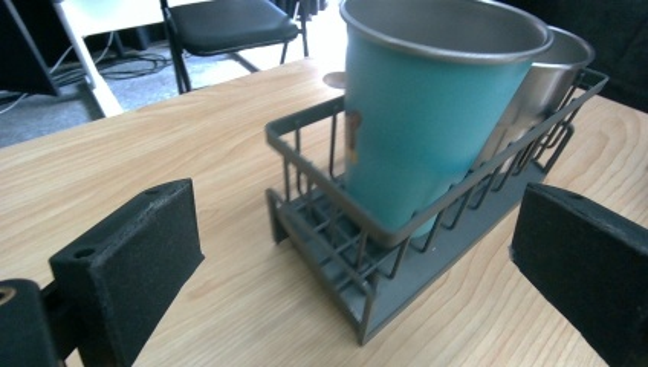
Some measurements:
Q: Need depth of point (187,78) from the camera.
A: 104.5 cm, roughly.
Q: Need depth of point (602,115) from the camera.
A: 39.8 cm, roughly.
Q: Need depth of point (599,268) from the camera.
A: 6.7 cm, roughly.
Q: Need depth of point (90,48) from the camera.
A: 165.8 cm, roughly.
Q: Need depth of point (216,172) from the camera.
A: 29.7 cm, roughly.
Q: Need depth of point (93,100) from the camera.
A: 150.2 cm, roughly.
